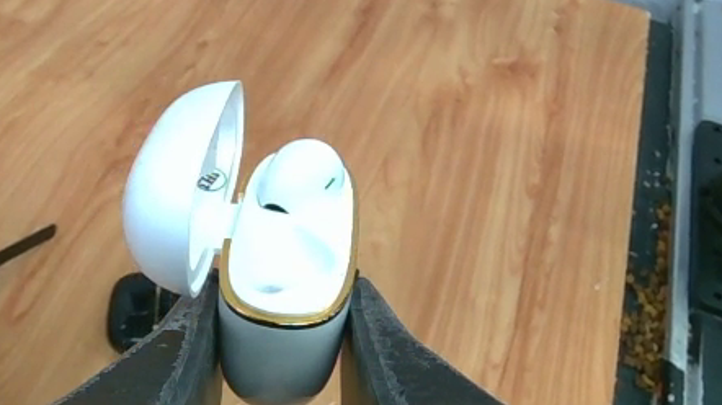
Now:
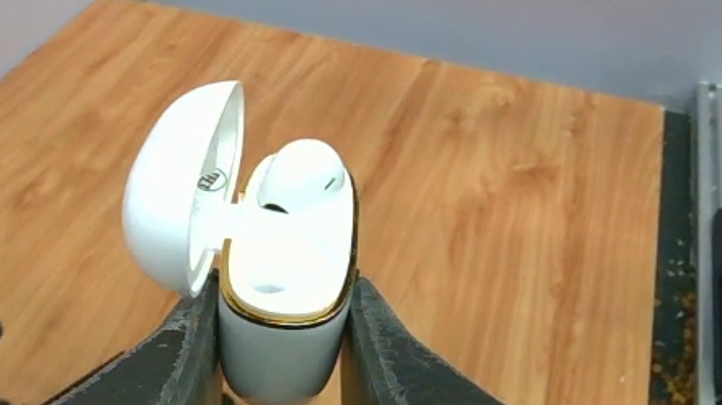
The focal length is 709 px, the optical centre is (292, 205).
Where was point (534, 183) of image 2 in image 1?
[515, 79]
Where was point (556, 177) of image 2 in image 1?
[537, 74]
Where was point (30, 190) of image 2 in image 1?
out of view
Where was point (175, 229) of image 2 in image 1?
moved
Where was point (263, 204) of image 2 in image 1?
moved
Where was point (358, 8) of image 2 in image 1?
out of view
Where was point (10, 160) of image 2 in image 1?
out of view
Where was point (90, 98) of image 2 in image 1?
out of view
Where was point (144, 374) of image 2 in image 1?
on the gripper
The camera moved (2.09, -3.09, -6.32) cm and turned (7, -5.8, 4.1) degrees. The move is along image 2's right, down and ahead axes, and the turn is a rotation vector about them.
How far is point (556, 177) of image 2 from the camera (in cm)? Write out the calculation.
In image 1: (537, 74)
Lens distortion: small
Without the rotation = (537, 74) rotated by (-7, 5.8, -4.1) degrees = (608, 138)
Disparity in x = 608 - 556 = 52 px
Pixels from centre = 608 - 292 = 316 px
Depth = (focal length * move right - pixels from centre * move ahead) / disparity = (709 * 2.09 - 316 * (-6.32)) / 52 = (1481.81 - (-1997.12)) / 52 = 3478.93 / 52 = 66.9 cm
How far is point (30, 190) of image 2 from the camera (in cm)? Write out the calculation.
In image 1: out of view, so can't triangulate
Depth by eye ~ 67.5 cm
